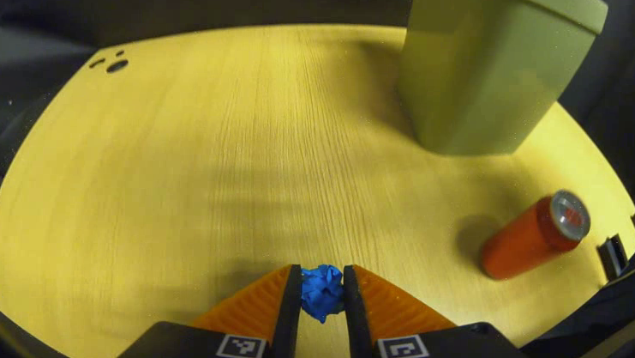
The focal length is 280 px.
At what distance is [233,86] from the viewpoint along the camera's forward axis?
0.387 m

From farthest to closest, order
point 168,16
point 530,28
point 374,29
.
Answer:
point 374,29, point 168,16, point 530,28

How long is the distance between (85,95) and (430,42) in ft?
1.948

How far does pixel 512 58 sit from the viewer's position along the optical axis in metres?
0.183

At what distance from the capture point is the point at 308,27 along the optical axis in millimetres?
535

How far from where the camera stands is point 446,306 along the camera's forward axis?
0.682ft

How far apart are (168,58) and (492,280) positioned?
2.142 feet

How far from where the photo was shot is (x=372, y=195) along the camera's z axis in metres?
0.282

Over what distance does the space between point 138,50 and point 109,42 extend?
0.108 meters

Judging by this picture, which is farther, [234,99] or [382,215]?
[234,99]

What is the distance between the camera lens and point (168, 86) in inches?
15.10

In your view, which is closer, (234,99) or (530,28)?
(530,28)

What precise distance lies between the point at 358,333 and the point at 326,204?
0.630 ft

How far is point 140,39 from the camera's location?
46.9 cm

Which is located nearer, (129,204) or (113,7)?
(129,204)

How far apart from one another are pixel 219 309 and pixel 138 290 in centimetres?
17.4

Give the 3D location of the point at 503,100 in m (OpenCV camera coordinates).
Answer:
(0.198, -0.087, 0.231)

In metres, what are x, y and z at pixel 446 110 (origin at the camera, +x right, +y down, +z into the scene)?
(0.140, -0.080, 0.263)

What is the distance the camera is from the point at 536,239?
163 millimetres

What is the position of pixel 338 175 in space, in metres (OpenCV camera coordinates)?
(0.023, -0.004, 0.295)

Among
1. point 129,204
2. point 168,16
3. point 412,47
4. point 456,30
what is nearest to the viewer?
point 456,30

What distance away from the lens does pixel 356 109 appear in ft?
1.196

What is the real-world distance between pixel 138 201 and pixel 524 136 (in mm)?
485
